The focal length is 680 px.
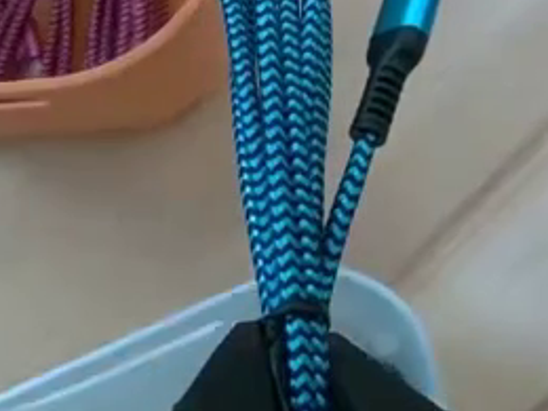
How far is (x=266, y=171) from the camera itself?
0.342 feet

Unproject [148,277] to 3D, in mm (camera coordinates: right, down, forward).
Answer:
(-42, 24, 223)

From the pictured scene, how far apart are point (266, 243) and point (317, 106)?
0.080 ft

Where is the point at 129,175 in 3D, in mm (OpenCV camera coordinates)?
(-49, -10, 229)

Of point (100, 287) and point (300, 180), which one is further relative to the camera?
point (100, 287)

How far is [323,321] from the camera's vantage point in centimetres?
9.5

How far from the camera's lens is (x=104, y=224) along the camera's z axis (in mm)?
227

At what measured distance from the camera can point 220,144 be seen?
0.228 meters

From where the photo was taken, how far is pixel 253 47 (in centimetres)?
11.4

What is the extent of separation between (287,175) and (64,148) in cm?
15.0

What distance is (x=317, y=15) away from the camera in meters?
0.113

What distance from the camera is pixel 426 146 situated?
8.73 inches

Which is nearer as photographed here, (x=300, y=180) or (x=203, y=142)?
(x=300, y=180)

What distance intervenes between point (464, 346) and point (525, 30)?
0.102m

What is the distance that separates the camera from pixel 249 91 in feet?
0.364

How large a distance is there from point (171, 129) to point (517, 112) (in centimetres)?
11.1

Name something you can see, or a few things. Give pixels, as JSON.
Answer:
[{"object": "cable", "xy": [285, 171]}]

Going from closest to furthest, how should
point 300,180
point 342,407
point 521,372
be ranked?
point 342,407
point 300,180
point 521,372
